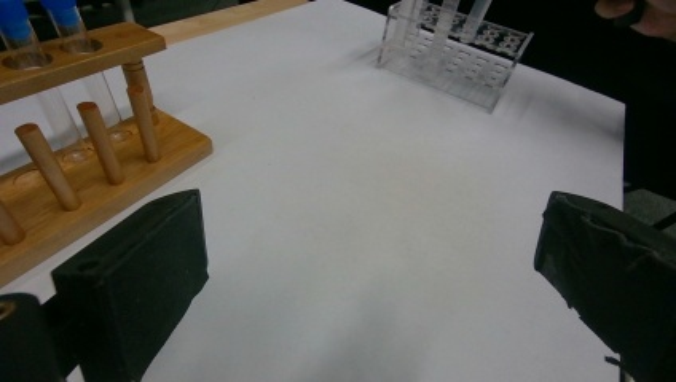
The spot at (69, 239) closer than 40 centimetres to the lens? yes
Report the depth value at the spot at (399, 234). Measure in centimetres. approximately 25.1 centimetres
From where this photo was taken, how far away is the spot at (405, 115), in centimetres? approximately 37.1 centimetres
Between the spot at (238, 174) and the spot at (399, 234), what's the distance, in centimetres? approximately 13.2 centimetres
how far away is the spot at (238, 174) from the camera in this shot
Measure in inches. approximately 10.7 inches
